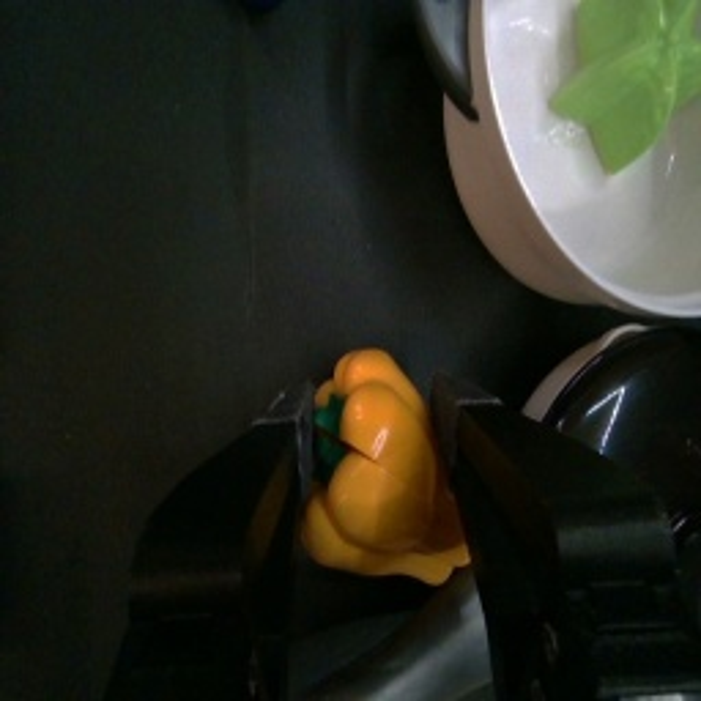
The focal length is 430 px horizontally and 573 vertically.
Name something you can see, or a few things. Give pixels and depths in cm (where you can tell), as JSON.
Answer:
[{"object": "white plate", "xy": [587, 168], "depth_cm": 15.8}, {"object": "desk", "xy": [138, 250]}]

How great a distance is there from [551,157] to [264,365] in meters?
0.12

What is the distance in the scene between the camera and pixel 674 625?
6.7 cm

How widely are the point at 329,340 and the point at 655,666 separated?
12.4 centimetres

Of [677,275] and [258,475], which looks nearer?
[258,475]

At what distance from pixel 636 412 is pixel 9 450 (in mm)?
218

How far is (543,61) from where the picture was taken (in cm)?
15.6

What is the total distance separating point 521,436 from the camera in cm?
9.8

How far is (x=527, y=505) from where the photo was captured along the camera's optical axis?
0.08 metres

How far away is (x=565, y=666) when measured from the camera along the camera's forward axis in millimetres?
71

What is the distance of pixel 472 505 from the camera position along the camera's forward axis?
4.53 inches

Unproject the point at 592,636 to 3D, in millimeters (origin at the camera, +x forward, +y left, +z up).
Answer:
(66, -37, -34)

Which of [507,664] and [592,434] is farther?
[592,434]

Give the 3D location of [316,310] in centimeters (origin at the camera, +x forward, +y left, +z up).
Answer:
(16.8, 1.4, 1.1)

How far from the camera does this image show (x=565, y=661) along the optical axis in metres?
0.07

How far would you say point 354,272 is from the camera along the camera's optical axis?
17.1 cm

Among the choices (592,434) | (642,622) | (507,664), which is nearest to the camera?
(642,622)

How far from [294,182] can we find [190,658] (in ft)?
0.44
